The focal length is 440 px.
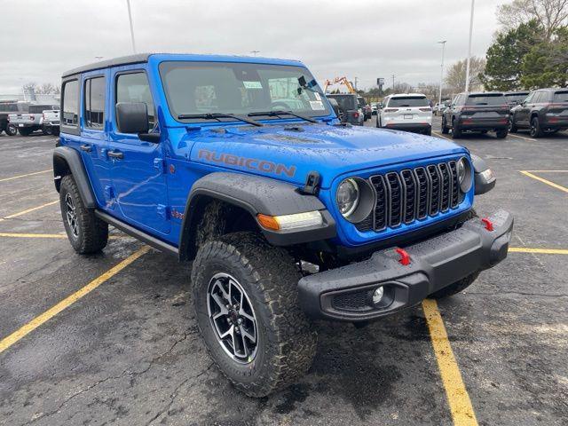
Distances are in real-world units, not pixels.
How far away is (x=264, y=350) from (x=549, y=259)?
355 centimetres

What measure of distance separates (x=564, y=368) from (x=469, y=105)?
14.2 meters

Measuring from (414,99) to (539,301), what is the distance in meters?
12.6

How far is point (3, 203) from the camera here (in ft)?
26.6

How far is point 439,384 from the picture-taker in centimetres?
267

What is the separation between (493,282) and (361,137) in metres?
2.15

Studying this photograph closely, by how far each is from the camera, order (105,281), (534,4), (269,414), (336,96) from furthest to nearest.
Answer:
(534,4) → (336,96) → (105,281) → (269,414)

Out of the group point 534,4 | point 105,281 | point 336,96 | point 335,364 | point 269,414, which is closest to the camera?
point 269,414

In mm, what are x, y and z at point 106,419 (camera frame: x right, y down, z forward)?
(-984, 1146, 2441)

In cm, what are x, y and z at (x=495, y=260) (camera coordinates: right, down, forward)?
(129, 29, 268)

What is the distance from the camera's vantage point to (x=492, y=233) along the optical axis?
2705 millimetres

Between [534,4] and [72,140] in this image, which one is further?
[534,4]

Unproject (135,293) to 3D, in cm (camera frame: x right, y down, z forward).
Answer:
(-138, 74, 407)

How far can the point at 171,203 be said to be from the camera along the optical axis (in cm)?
319

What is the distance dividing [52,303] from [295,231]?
9.44ft

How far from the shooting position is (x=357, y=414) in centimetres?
241

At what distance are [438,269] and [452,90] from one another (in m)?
84.8

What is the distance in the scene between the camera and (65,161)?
4.91 metres

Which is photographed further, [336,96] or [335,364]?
[336,96]

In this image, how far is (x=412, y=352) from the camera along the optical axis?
119 inches

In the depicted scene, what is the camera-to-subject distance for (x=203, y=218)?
2.95 meters

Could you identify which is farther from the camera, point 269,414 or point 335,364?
point 335,364

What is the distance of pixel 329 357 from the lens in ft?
9.72
